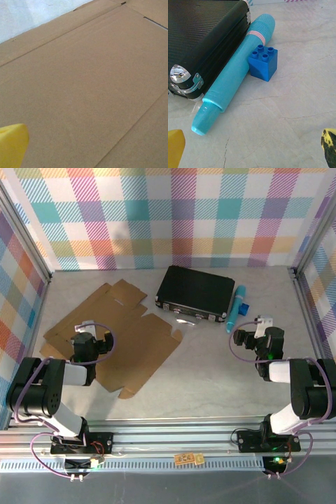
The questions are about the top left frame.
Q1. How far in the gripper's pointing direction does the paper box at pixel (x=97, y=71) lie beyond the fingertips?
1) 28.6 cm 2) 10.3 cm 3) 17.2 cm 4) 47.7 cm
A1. 2) 10.3 cm

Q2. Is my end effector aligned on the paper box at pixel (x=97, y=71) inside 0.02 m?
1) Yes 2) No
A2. 1) Yes

